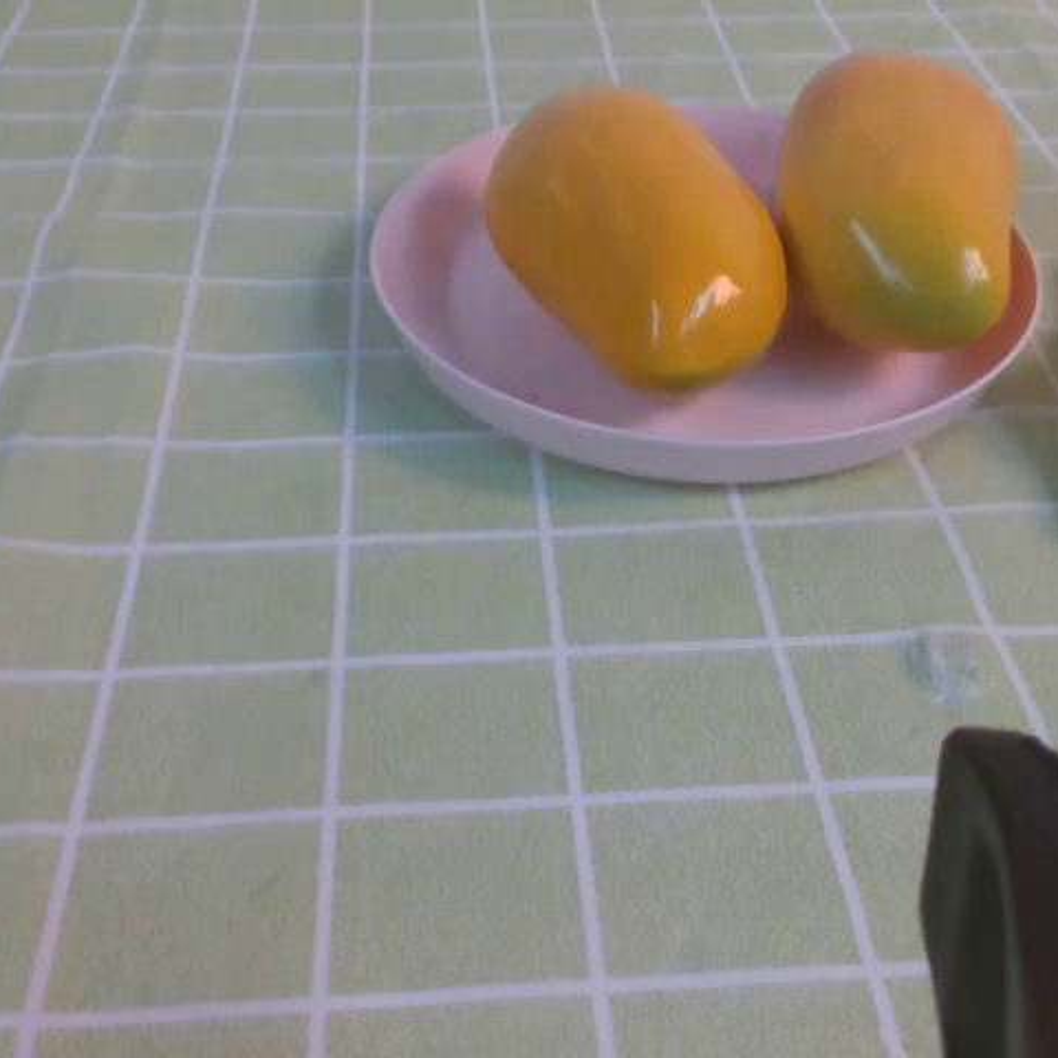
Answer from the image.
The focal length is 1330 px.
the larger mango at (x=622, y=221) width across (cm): 6
